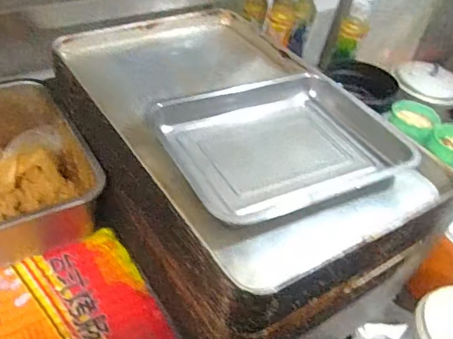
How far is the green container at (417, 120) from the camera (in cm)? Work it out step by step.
Edges: (392, 103), (432, 132)
Actual size: about 11.2 cm
Size in the image = sqrt((432 - 392)^2 + (132 - 103)^2) = 49 px
Focal length: about 440 px
Distance = focal length * actual size / size in the image = 440 * 11.2 / 49 = 100.6 cm
